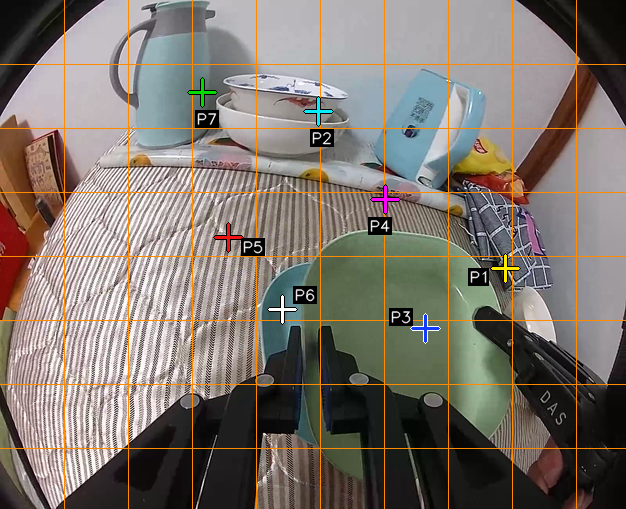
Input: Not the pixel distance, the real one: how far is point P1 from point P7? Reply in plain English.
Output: ~52.7 centimetres
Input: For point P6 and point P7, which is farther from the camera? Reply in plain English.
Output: Point P7.
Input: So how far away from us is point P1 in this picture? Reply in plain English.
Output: The depth is 27.9 centimetres.
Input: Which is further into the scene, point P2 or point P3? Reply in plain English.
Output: The more distant is point P2.
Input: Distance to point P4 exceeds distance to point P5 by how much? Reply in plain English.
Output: by 9.8 centimetres
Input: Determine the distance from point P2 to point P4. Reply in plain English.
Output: Approximately 15.9 centimetres.
